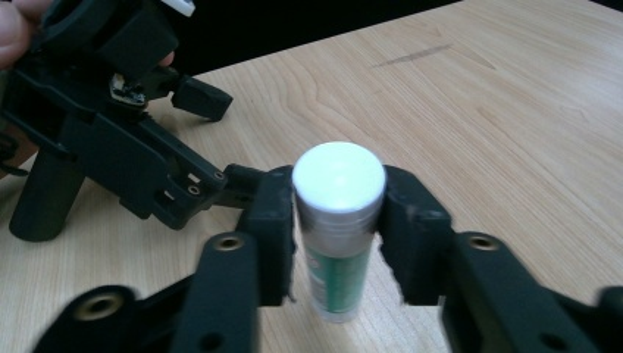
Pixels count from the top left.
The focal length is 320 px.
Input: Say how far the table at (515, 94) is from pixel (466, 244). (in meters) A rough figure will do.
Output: 0.25 m
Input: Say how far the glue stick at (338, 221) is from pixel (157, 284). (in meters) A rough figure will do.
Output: 0.13 m
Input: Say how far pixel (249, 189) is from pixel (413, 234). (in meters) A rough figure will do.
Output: 0.11 m
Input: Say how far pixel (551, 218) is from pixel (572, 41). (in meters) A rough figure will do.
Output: 0.23 m
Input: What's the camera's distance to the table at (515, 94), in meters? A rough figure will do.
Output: 0.26 m
